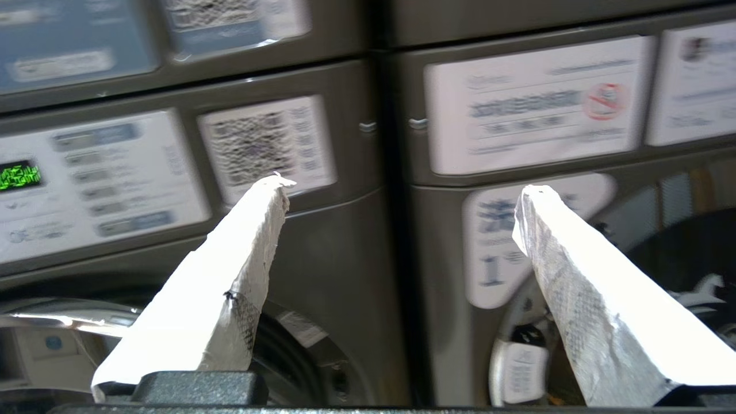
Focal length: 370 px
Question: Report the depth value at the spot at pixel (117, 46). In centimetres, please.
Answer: 26.8 centimetres.

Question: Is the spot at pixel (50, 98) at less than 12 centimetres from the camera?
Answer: No.

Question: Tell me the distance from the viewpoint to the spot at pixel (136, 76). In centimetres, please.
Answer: 27.9 centimetres.

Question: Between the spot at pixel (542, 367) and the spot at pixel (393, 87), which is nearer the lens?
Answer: The spot at pixel (393, 87).

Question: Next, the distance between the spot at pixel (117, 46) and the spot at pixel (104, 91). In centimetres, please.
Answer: 3.5 centimetres.

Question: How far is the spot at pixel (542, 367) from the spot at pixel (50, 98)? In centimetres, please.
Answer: 55.9 centimetres.

